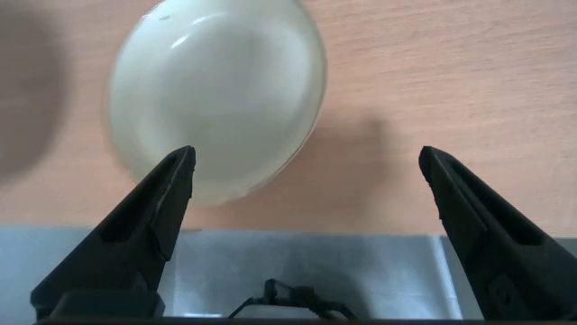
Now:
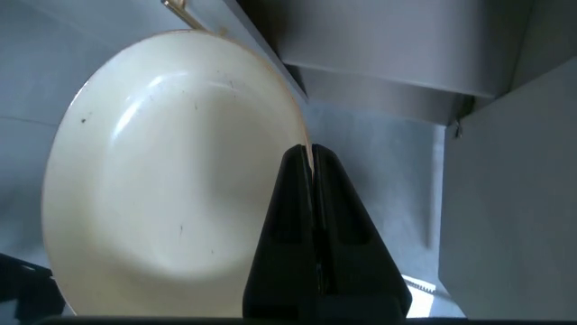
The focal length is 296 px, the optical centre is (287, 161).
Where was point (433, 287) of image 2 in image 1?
out of view
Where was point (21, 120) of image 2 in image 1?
out of view
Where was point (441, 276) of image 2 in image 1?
out of view
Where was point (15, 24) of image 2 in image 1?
out of view
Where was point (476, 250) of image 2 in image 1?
out of view
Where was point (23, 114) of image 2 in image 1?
out of view
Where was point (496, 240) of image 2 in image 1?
out of view
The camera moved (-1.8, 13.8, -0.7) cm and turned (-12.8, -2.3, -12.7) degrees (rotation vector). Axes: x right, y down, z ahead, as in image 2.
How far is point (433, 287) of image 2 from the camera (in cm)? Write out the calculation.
Same point in image 1: out of view, so can't triangulate
Depth by eye ≈ 89.3 cm
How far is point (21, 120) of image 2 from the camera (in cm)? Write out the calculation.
Same point in image 1: out of view, so can't triangulate
Depth by eye ≈ 53.3 cm
